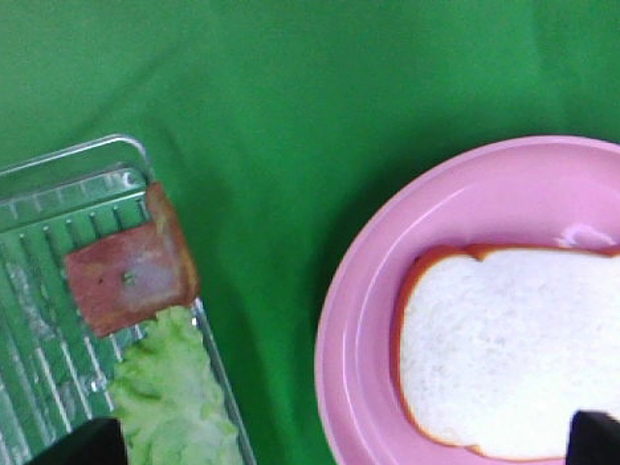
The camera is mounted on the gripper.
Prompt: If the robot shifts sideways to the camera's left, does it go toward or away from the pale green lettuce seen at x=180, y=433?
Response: toward

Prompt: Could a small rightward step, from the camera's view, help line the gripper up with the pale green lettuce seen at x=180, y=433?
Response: no

